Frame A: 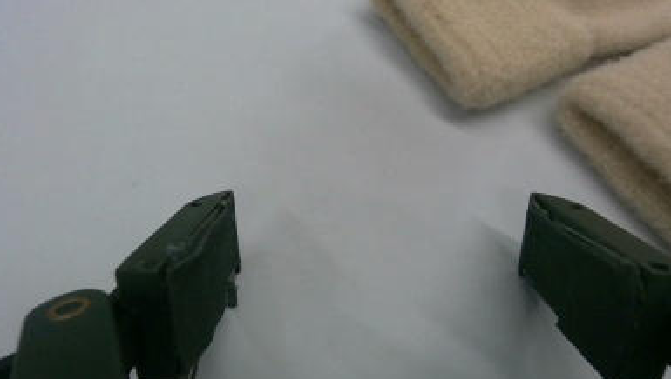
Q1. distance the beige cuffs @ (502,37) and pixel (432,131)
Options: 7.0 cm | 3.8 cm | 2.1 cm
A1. 3.8 cm

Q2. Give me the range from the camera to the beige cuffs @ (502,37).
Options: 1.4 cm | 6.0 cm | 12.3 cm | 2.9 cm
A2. 12.3 cm

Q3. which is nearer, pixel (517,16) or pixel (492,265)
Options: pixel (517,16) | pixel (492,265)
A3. pixel (492,265)

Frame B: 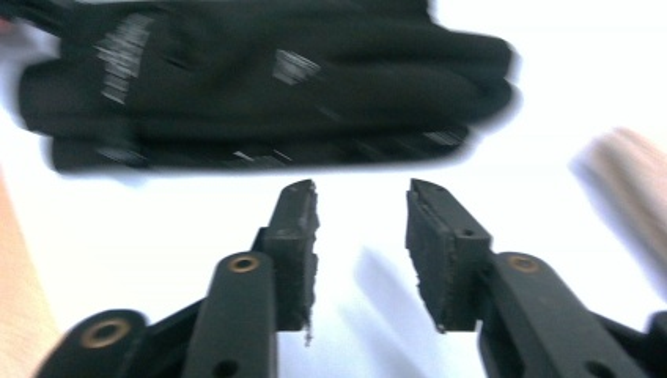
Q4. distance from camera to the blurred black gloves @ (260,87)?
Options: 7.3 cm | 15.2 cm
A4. 15.2 cm

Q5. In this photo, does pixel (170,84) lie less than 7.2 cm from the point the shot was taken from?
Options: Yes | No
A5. No

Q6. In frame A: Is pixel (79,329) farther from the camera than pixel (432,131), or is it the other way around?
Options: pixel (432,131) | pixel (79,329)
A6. pixel (432,131)

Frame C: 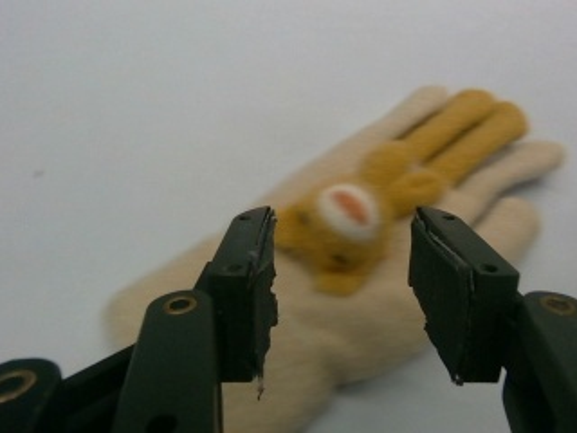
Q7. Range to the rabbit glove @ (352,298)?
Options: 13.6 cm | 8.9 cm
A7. 13.6 cm

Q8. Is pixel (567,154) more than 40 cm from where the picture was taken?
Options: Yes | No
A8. No

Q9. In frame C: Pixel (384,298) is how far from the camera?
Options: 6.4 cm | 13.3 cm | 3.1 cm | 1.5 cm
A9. 13.3 cm

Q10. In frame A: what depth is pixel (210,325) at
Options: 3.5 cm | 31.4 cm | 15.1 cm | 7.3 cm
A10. 7.3 cm

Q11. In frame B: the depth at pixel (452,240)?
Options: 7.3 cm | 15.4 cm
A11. 7.3 cm

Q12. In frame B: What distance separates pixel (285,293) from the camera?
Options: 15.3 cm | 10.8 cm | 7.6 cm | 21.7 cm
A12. 7.6 cm

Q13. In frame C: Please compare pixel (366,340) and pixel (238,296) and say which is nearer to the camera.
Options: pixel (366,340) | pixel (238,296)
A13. pixel (238,296)

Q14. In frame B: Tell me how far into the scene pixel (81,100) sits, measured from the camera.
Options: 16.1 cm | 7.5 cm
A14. 16.1 cm

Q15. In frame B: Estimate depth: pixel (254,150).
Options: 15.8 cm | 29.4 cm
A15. 15.8 cm

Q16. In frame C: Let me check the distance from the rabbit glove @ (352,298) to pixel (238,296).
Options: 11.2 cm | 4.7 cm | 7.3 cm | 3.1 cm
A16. 7.3 cm

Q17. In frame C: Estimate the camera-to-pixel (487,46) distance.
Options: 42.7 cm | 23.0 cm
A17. 23.0 cm

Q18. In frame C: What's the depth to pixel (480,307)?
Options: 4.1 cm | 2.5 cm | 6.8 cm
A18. 6.8 cm

